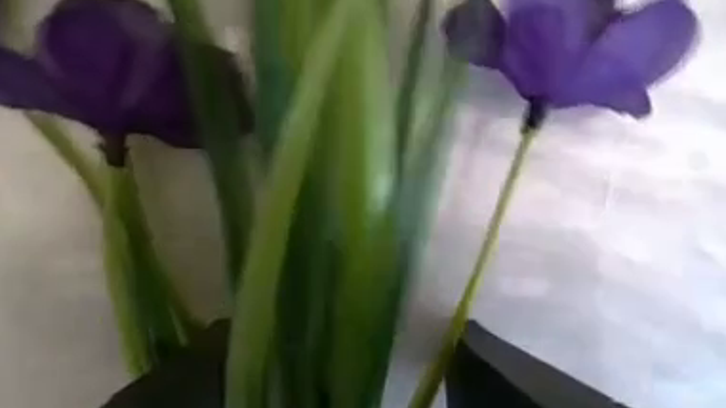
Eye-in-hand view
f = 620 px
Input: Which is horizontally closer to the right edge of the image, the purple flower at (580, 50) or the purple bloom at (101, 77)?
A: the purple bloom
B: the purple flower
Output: B: the purple flower
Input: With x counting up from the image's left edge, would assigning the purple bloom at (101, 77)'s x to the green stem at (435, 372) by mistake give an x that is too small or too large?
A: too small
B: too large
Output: A: too small
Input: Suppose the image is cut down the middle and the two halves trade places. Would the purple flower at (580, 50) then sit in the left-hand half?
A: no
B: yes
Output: B: yes
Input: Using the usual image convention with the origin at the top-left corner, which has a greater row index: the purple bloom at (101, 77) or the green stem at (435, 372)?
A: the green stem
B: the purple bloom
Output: A: the green stem
